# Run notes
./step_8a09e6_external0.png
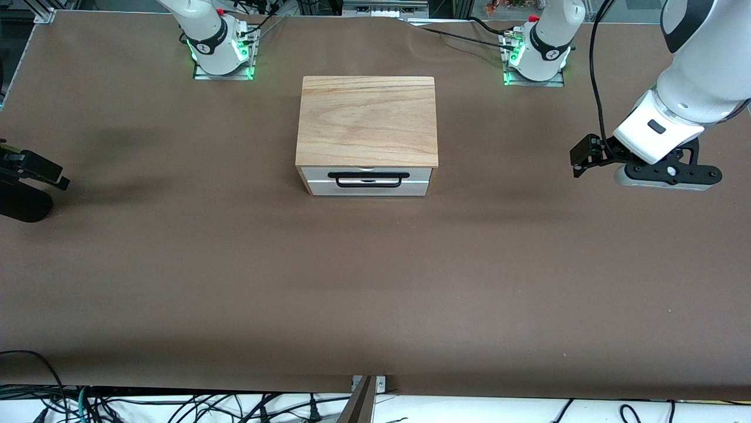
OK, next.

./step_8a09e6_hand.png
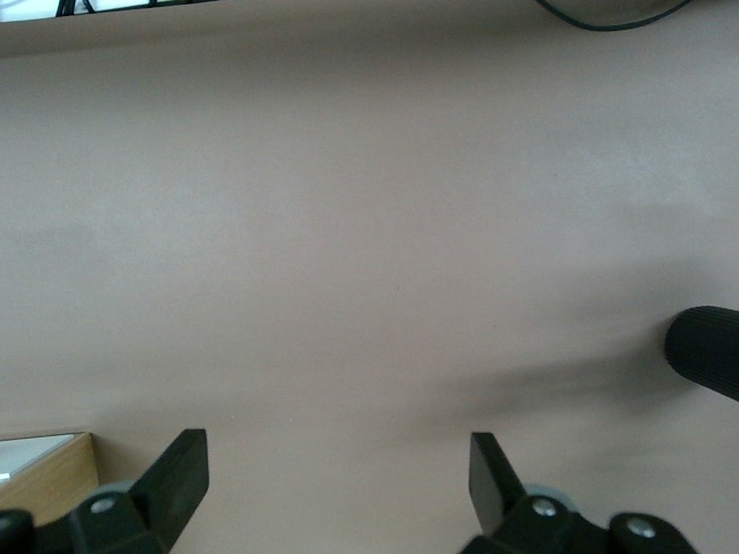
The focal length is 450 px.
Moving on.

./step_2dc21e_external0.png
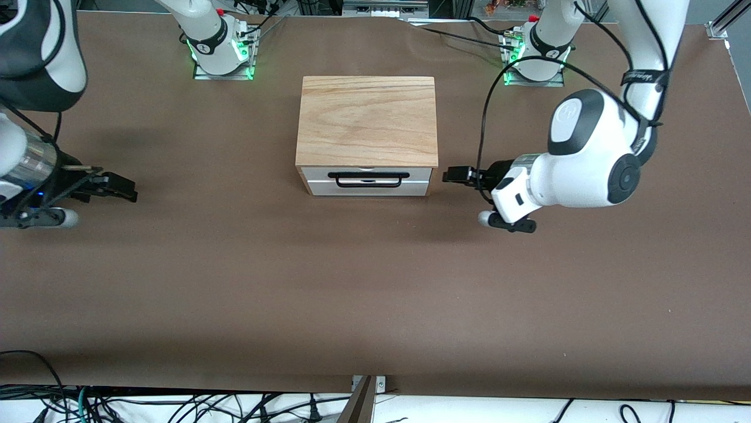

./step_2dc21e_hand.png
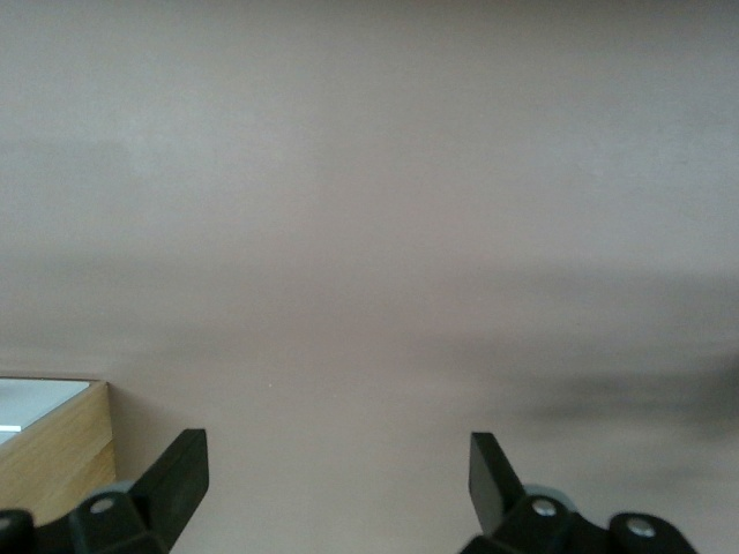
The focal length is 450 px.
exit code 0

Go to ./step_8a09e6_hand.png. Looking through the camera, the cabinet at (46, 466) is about 52 centimeters away.
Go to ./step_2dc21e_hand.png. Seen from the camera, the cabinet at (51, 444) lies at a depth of 45 centimeters.
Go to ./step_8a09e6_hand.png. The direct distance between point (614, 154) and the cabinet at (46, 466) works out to 78 centimeters.
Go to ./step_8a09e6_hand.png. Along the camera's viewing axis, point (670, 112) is 54 centimeters out.
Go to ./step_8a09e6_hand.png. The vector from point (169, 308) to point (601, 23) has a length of 64 centimeters.
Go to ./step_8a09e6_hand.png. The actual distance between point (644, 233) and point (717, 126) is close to 15 centimeters.
